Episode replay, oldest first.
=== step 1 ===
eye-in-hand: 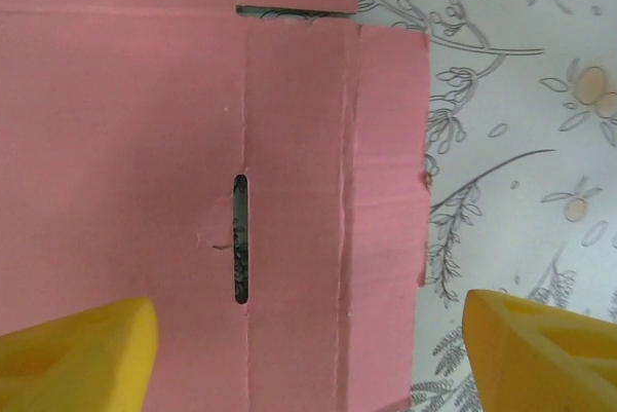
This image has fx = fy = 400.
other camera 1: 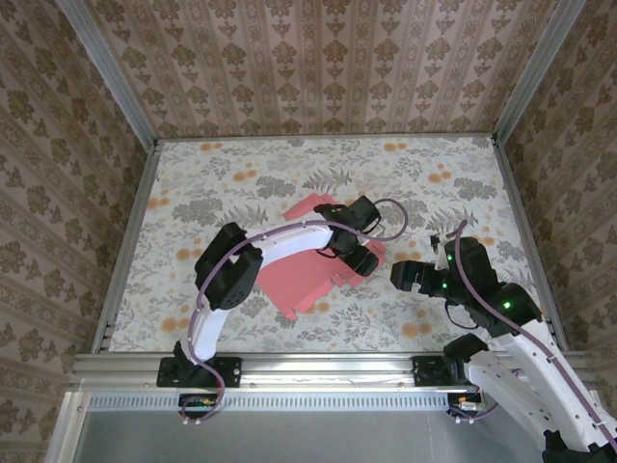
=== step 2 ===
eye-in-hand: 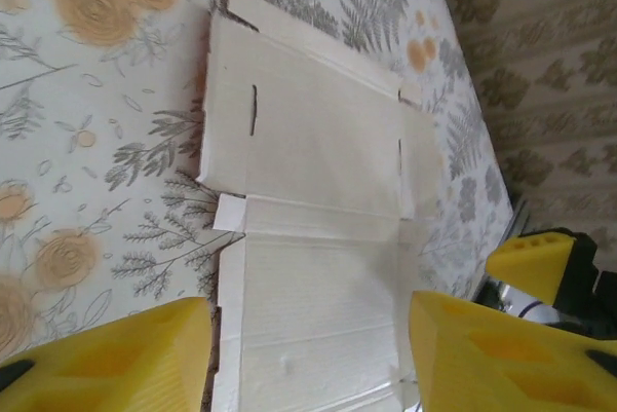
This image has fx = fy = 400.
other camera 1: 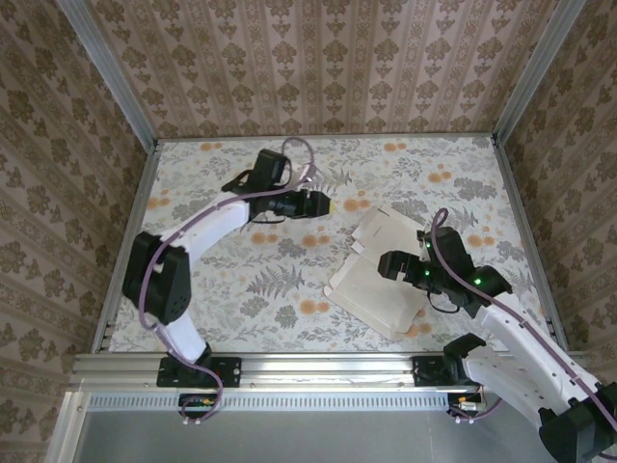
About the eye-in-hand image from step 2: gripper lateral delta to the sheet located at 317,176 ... 1.2 centimeters right
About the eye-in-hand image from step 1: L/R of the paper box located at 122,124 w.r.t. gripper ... Left
